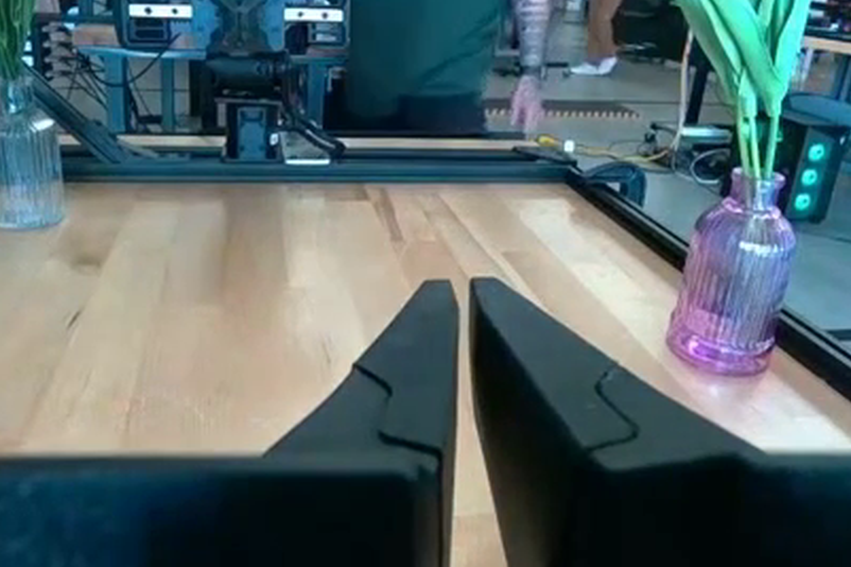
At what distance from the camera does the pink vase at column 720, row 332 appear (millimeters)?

440 millimeters.

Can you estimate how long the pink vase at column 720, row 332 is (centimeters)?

12.8 centimeters.

